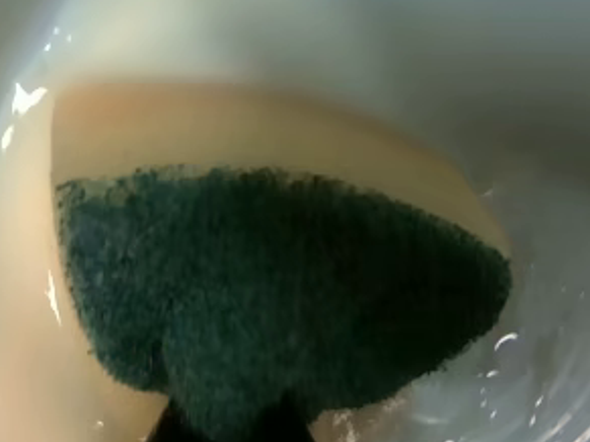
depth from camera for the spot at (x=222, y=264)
86 millimeters
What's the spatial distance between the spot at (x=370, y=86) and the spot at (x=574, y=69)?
33 millimeters
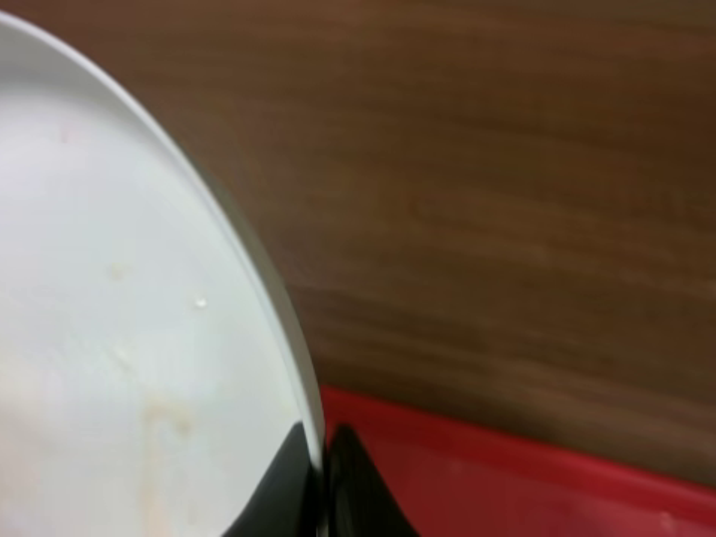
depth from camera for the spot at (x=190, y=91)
317 millimeters
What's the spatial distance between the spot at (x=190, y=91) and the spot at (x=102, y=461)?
255 millimeters
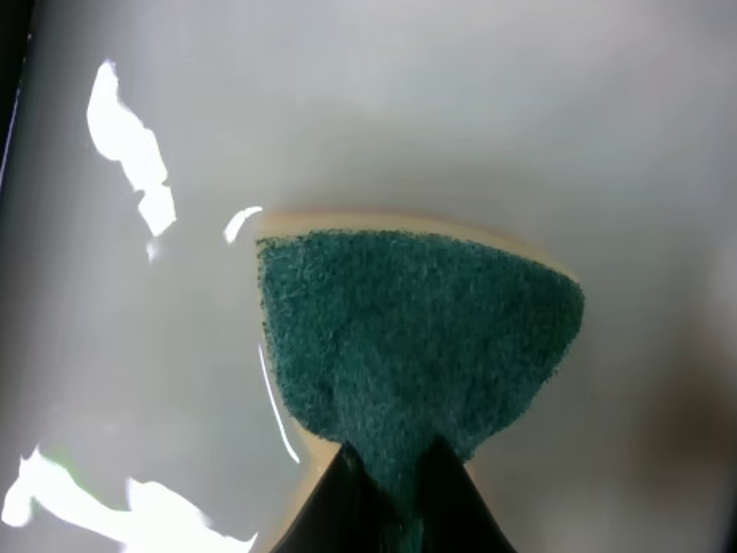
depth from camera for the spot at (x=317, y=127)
107 millimeters
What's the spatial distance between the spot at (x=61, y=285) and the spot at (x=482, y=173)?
89 millimeters
